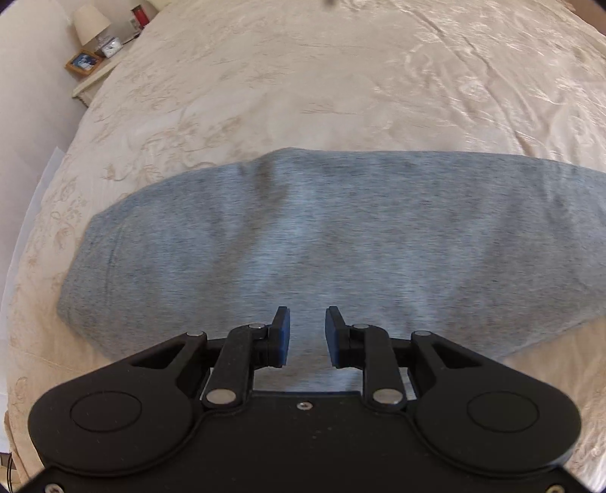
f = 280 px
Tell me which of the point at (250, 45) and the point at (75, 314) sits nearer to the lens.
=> point at (75, 314)
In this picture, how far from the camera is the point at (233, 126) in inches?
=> 13.5
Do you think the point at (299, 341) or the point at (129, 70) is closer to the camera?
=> point at (299, 341)
